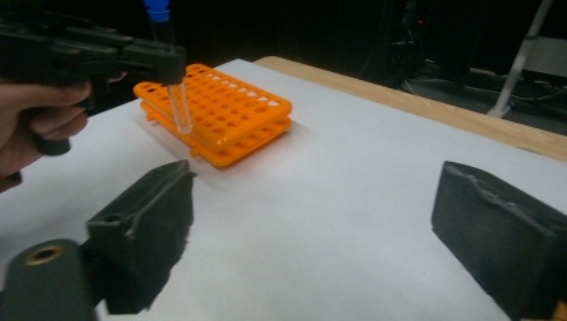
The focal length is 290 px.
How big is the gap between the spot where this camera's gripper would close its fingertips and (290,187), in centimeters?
21.0

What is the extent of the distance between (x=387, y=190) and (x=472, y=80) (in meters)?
1.956

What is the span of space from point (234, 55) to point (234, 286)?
134.2cm

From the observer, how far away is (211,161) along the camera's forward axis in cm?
34.2

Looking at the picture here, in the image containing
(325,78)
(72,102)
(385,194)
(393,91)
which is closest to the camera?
(72,102)

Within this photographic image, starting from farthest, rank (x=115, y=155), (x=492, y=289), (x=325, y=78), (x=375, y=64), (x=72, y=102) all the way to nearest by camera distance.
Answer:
(x=375, y=64) → (x=325, y=78) → (x=115, y=155) → (x=72, y=102) → (x=492, y=289)

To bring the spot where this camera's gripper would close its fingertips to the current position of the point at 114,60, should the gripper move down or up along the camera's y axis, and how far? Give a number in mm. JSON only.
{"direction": "up", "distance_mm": 76}

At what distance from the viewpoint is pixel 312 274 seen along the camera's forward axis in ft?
0.785

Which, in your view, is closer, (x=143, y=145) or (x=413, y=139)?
(x=413, y=139)

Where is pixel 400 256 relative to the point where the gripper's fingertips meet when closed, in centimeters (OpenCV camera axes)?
(9.1, 7.5, 13.4)

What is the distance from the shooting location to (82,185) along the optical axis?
35.0 centimetres

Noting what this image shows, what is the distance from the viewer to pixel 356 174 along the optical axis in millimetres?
330

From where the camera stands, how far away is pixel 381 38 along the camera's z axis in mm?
1449

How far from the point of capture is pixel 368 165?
0.340 meters

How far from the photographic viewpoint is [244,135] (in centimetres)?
33.6

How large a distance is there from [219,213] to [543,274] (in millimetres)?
269

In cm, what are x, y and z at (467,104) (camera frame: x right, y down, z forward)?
(103.4, -30.9, 161.9)

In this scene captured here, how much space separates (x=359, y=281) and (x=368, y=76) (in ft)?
5.006

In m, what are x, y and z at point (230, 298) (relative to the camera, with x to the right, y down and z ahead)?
(-0.041, 0.110, 0.228)

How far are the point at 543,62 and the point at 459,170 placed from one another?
1.717 m

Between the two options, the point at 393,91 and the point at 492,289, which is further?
the point at 393,91

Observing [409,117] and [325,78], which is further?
[325,78]

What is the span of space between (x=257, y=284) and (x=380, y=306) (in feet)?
0.315

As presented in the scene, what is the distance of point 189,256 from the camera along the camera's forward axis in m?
0.262

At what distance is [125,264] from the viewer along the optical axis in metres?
0.062

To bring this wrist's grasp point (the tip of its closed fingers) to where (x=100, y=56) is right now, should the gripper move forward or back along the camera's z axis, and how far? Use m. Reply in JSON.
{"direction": "forward", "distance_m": 0.083}

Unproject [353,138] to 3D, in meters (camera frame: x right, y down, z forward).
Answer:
(0.094, -0.029, 0.385)
